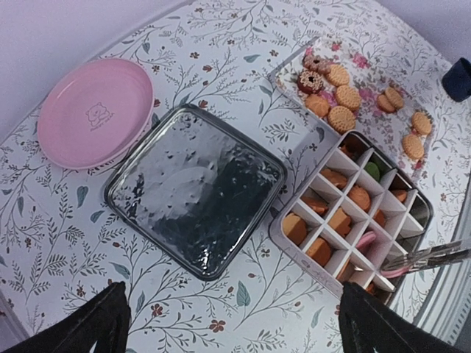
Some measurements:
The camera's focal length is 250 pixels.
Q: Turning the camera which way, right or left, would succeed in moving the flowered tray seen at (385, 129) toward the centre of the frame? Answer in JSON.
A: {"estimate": "right"}
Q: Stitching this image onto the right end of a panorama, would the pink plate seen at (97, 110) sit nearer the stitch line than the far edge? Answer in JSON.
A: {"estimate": "yes"}
